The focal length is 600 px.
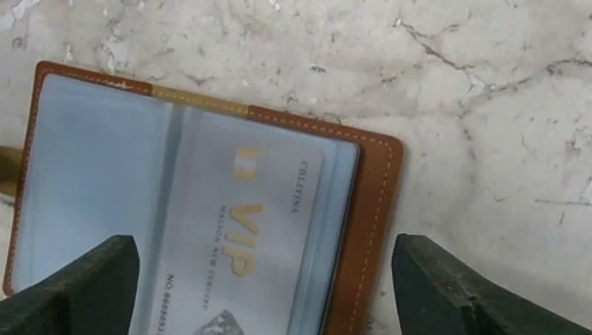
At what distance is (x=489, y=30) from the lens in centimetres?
18.7

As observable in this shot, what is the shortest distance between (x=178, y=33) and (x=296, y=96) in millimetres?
56

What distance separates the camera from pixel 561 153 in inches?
7.09

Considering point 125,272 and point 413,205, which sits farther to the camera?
point 413,205

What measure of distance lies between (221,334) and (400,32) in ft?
0.402

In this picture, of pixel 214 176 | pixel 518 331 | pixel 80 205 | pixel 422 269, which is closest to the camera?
pixel 518 331

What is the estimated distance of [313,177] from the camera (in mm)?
199

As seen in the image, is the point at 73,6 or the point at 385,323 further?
the point at 73,6

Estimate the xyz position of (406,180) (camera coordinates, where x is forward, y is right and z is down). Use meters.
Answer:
(0.198, 0.037, 0.004)

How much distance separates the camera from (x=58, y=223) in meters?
0.240

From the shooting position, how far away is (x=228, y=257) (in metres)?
0.211

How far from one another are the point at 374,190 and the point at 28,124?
161 millimetres

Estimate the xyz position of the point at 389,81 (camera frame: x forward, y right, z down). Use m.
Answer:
(0.200, 0.031, -0.029)

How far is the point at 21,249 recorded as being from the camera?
0.248 m

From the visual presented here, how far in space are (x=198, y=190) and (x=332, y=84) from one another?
0.061 meters

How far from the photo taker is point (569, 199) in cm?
17.9

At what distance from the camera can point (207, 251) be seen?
0.214 m

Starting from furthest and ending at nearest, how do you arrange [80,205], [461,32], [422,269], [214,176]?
[80,205] > [214,176] > [461,32] > [422,269]

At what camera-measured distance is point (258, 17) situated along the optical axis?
21.8 cm

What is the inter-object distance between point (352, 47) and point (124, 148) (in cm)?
9.5

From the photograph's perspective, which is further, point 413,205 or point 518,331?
point 413,205

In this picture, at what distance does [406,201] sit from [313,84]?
0.171 ft

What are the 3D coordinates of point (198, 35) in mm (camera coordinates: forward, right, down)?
(228, -38, -51)
